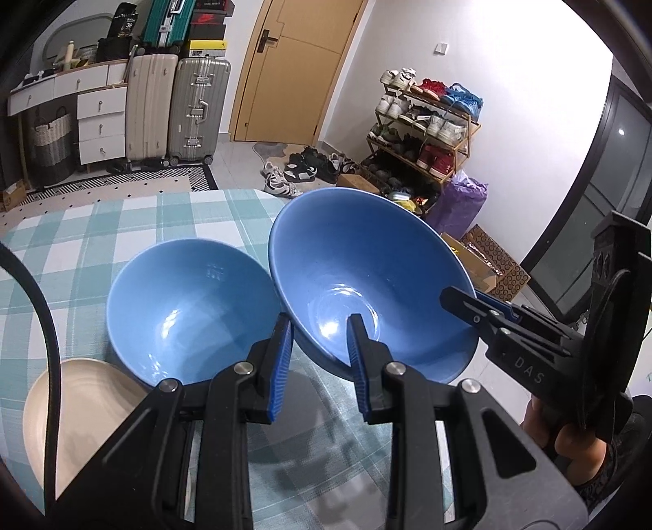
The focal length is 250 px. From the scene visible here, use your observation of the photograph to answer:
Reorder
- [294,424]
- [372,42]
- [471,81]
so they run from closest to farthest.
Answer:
[294,424]
[471,81]
[372,42]

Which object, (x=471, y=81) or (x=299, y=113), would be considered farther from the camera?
(x=299, y=113)

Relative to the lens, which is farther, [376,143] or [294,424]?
[376,143]

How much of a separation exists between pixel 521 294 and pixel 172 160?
3.232 m

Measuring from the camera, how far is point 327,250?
0.721ft

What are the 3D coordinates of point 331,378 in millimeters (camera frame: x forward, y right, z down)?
(318, 17, 175)

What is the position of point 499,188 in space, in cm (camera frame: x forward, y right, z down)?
(145.2, 134.4, -48.1)

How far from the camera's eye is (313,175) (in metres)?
2.072

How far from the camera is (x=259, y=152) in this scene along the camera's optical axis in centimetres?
235.3

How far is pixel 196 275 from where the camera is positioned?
326 millimetres

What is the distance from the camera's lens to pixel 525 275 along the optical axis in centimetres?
129.2

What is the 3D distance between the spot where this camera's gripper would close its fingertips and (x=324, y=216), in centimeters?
11.1

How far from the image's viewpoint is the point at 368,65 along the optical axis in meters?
2.180

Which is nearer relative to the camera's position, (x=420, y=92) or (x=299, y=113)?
(x=420, y=92)

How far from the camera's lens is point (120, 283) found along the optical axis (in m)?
0.223

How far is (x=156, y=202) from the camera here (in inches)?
19.35

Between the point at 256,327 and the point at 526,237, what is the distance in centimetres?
191.0

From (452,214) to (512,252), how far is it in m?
0.638

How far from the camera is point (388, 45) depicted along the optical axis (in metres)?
1.885

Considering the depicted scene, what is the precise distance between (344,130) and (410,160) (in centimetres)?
136.2

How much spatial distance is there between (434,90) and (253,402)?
201.5 cm

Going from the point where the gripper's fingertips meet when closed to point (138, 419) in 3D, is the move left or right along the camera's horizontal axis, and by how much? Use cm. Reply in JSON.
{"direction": "left", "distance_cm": 5.3}

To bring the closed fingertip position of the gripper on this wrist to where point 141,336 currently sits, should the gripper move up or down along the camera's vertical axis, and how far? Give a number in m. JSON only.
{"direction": "down", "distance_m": 0.065}

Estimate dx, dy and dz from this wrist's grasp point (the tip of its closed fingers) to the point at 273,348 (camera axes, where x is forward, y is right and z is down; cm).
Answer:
(-4.1, -1.7, 0.2)

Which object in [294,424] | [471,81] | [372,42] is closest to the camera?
[294,424]

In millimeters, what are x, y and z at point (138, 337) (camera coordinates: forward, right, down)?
(222, -211, 99)

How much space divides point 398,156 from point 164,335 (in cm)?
191.8
